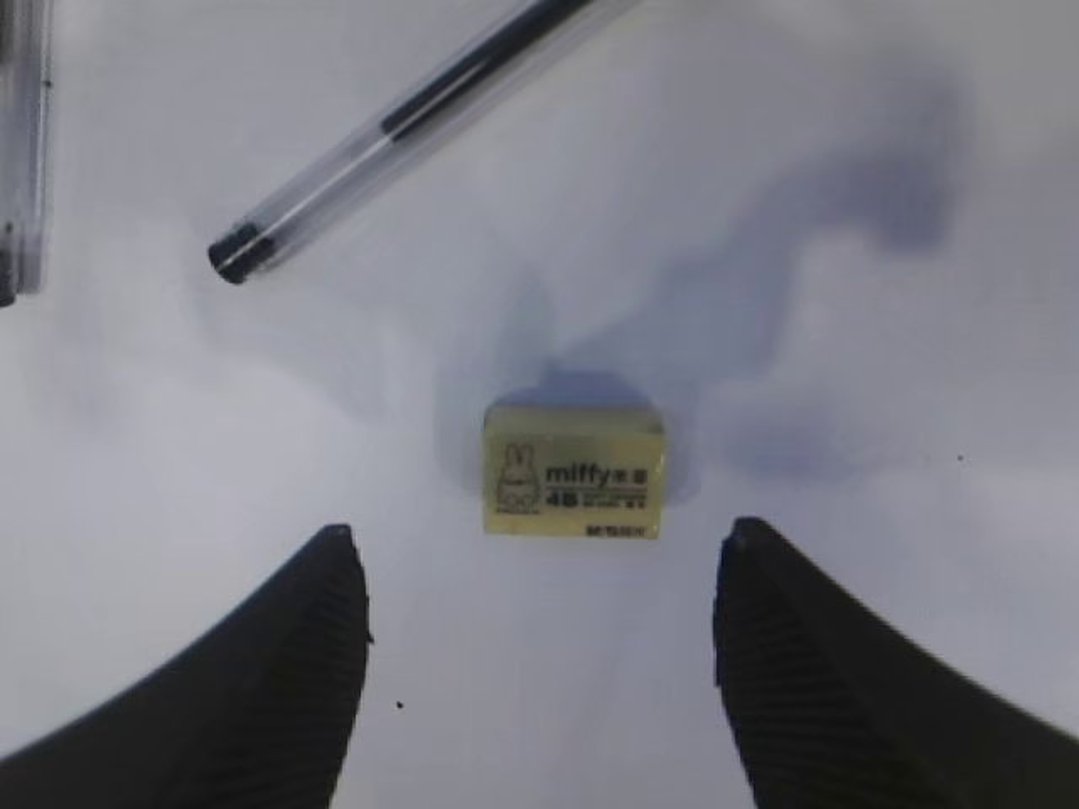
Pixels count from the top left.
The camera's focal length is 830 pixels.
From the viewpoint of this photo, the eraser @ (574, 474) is 0.144 m away.
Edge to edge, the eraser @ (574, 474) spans 0.032 m.
